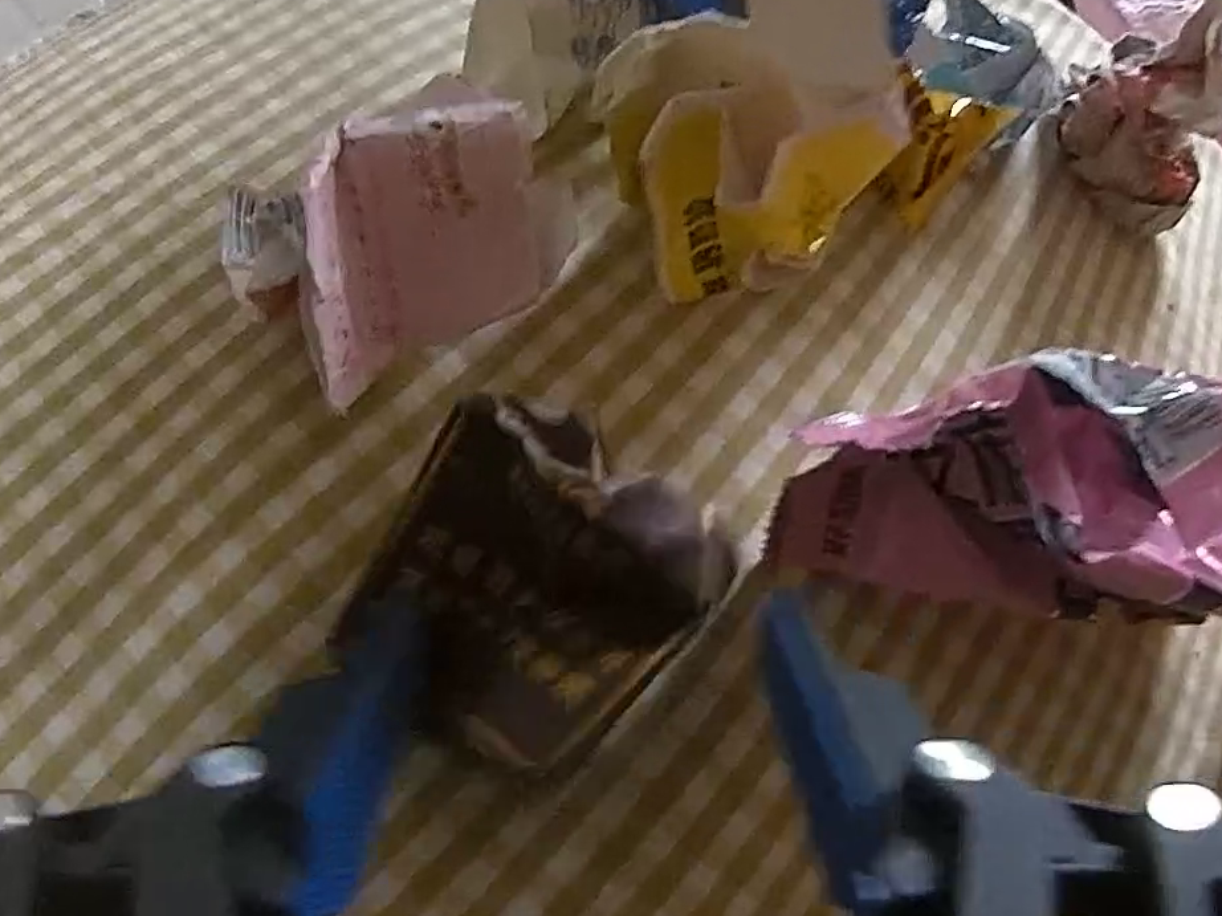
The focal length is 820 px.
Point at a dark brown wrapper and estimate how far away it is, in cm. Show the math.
Location: (549, 575)
Opposite edges: (406, 498), (650, 684)
Size in pixels = sqrt((650 - 406)^2 + (684 - 498)^2) = 307 px
Physical size: about 4.6 cm
Distance = focal length * physical size / size in pixels = 820 * 4.6 / 307 = 12.3 cm
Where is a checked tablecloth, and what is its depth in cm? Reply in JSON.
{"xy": [72, 416], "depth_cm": 14.3}
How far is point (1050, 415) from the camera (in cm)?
11.9
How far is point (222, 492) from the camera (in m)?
0.14
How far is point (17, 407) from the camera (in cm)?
14.1
